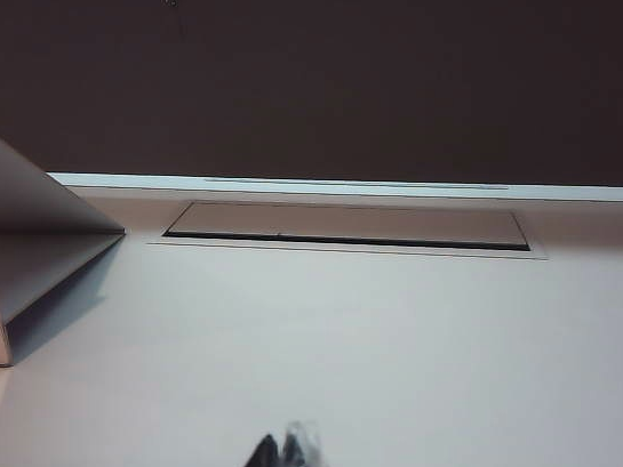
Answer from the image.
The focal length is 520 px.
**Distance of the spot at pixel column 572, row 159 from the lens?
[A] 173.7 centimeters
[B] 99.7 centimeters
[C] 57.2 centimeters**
[C] 57.2 centimeters

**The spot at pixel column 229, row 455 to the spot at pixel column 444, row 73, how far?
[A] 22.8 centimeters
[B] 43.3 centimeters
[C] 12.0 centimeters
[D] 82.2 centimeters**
[B] 43.3 centimeters

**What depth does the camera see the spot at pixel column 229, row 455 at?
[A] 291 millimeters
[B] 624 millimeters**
[A] 291 millimeters

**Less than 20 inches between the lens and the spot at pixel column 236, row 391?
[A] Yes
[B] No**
[A] Yes

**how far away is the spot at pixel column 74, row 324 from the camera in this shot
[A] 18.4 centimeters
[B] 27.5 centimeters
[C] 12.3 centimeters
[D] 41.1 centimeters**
[D] 41.1 centimeters

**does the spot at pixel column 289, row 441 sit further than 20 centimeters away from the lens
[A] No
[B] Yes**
[B] Yes

